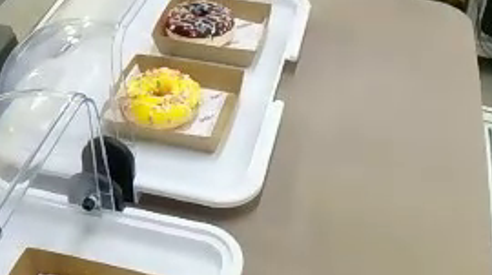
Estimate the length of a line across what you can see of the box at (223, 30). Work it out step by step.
Real size ≈ 14.8 cm
Opposite edges: (157, 20), (265, 37)
Size in pixels = √((265 - 157)² + (37 - 20)²) = 109 px
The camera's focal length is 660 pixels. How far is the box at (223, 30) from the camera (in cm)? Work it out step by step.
Distance = focal length · real size / size in pixels = 660 · 14.8 / 109 = 89.6 cm
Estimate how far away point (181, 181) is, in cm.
68.5
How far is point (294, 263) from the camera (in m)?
0.635
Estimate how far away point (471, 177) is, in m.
0.731
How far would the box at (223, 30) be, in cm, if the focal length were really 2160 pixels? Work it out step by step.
Distance = focal length · real size / size in pixels = 2160 · 14.8 / 109 = 293.3 cm
